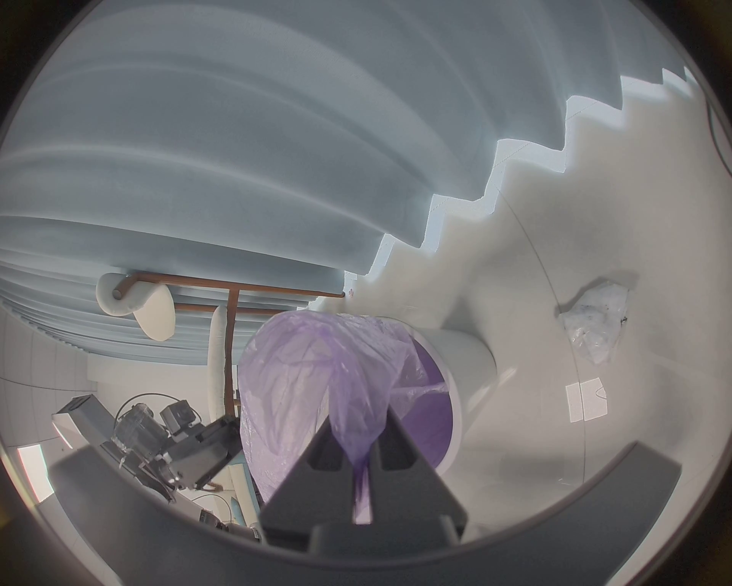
What is the depth value of pixel x=186, y=238?
12.1 in
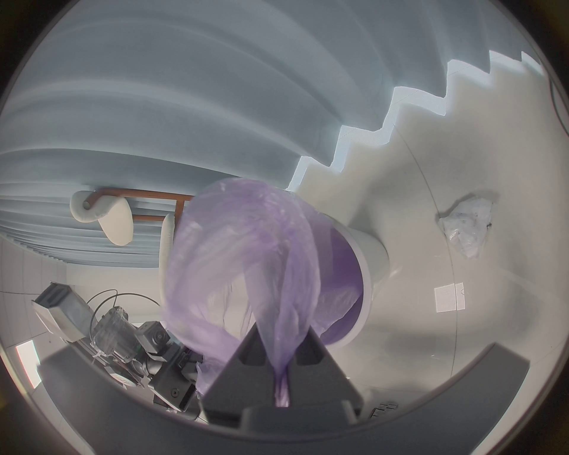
What is the depth value of pixel x=299, y=98?
11.7 in
